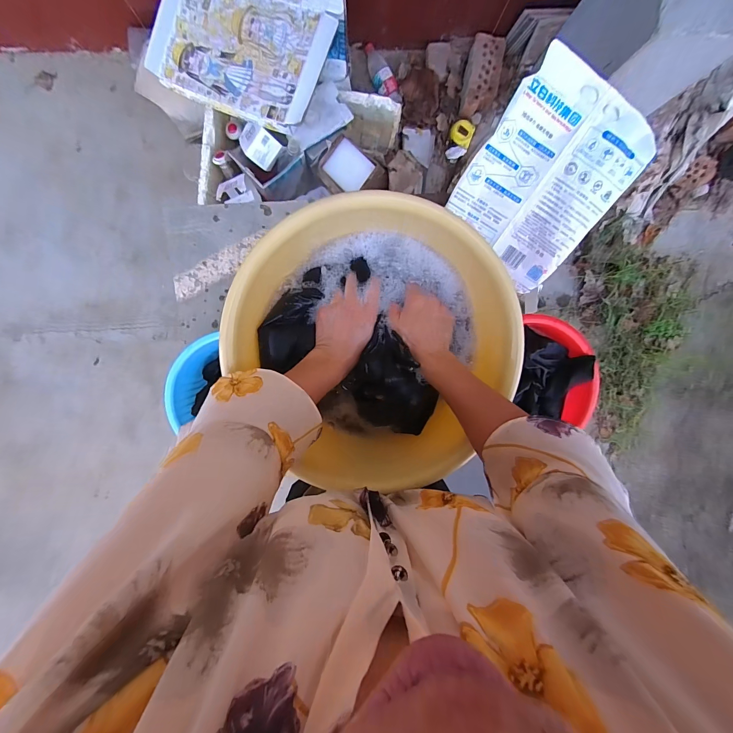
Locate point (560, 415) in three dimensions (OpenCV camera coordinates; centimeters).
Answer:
(46.8, 11.8, 81.1)

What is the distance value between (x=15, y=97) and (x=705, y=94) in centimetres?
236.3

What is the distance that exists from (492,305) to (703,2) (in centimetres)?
90.4

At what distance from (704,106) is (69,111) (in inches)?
85.74

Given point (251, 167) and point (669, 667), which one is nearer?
point (669, 667)

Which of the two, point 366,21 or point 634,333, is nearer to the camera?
point 366,21

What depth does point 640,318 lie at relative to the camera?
4.675 feet

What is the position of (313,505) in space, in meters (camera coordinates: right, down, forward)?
(-0.044, 0.115, 0.278)

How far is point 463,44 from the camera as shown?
3.963 ft

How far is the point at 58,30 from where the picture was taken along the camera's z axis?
1.388 m

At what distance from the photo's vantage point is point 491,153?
768 mm

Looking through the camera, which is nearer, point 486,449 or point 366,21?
point 486,449

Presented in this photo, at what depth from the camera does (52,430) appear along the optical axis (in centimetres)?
129.2

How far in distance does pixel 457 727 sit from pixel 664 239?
203.5 centimetres

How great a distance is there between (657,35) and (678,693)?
120.7cm

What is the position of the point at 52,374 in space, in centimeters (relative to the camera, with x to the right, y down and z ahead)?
(-117.6, 3.0, 125.9)

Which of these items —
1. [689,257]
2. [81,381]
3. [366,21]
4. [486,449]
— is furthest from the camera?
[689,257]

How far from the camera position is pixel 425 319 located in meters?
0.464

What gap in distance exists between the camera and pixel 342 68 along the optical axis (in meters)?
0.982

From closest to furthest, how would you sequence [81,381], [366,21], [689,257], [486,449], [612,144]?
[486,449] → [612,144] → [366,21] → [81,381] → [689,257]

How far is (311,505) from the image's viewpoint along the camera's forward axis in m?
0.278

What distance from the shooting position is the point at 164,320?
1298mm

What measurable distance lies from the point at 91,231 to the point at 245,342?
1.292 metres
